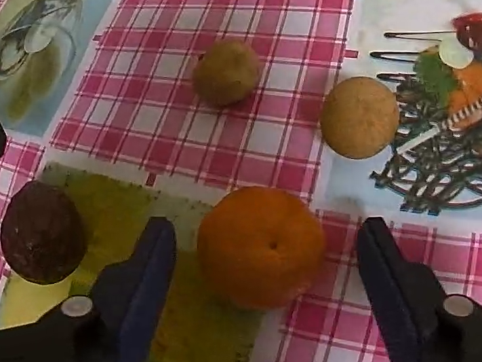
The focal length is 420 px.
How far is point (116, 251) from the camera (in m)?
0.14
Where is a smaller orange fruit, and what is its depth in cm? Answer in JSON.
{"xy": [258, 242], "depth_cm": 10.5}
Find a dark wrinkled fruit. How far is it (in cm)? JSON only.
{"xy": [44, 242], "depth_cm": 12.5}
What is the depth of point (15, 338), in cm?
6.3
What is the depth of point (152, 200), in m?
0.15
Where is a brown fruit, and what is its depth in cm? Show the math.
Location: (360, 114)
Opposite edges: (359, 77), (359, 158)
Span in the image = 158 - 77 = 81 px
Real span ~ 2.6 cm
Depth = focal length * real span / span in the image = 420 * 2.6 / 81 = 13.5 cm
